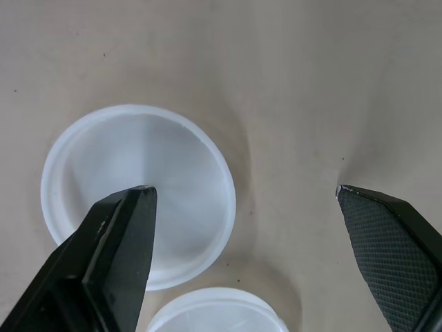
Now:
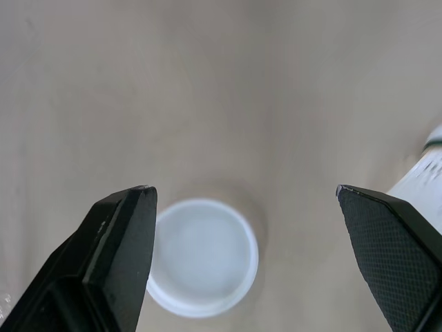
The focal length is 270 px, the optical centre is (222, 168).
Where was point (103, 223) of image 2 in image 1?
on the gripper
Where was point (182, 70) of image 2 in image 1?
out of view
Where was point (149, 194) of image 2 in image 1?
on the gripper
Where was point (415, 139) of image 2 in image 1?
out of view
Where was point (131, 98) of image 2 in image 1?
out of view
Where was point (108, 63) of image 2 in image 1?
out of view
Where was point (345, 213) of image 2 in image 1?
on the gripper
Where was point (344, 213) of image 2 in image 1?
on the gripper
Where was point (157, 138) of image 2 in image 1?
out of view
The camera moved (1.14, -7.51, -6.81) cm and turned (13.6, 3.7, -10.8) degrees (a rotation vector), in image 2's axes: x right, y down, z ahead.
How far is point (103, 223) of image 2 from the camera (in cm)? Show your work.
Match in image 1: it moves with the camera, so can't triangulate
Depth by eye ≈ 6.6 cm
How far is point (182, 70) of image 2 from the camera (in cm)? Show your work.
Match in image 1: out of view, so can't triangulate
Depth by eye ≈ 15.0 cm
